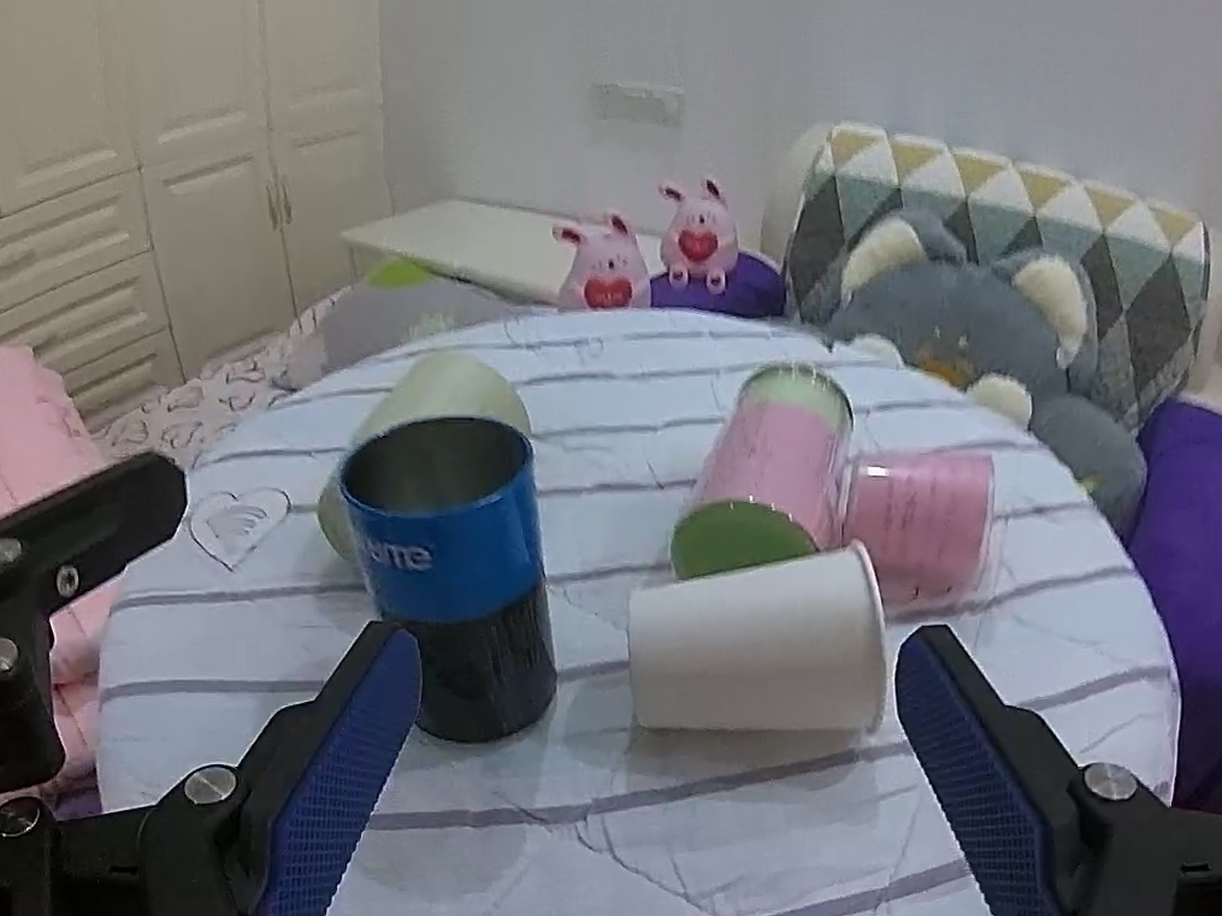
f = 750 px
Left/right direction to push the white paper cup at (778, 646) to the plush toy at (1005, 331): right.
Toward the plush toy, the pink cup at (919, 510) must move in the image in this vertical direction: up.
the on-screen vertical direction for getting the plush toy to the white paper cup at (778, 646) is down
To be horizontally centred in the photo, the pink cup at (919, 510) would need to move left.
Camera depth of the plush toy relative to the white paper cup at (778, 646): farther.
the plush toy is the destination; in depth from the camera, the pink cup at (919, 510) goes farther
